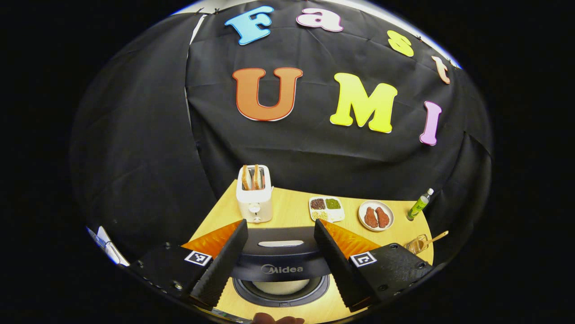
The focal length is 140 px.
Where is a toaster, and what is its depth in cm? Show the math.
Pixel: (255, 193)
Edges: (236, 193), (271, 193)
Span in pixels = 271 − 236 = 35 px
True span ≈ 10.7 cm
Distance from the camera = focal length × true span ÷ span in pixels = 140 × 10.7 ÷ 35 = 42.8 cm
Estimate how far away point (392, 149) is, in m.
0.592
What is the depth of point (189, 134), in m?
0.638
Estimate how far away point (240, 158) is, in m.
0.738
